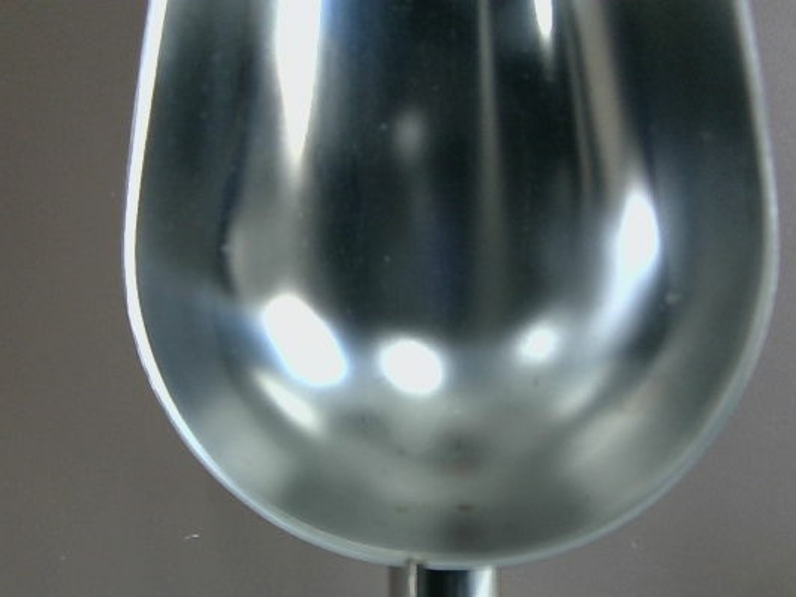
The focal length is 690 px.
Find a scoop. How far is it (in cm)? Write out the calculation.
Location: (452, 246)
Endpoints: (141, 358), (756, 358)
Apparent size = 756 - 141 = 615 px
Physical size ≈ 10.4 cm
Depth = focal length · physical size / apparent size = 690 · 10.4 / 615 = 11.7 cm
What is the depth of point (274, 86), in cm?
11.6
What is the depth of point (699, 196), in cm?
11.9
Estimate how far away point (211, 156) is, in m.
0.116
